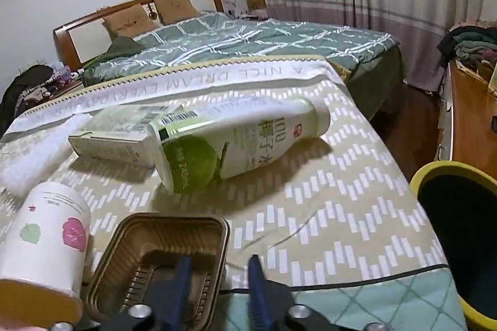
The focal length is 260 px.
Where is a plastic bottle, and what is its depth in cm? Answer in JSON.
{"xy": [200, 145], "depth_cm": 16.4}
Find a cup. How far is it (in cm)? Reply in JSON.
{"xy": [32, 285], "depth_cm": 9.2}
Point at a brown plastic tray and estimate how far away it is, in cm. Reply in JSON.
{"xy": [145, 249], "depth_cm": 15.3}
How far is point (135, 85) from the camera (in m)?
0.39
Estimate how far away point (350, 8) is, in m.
1.97
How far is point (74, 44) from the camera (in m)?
1.74
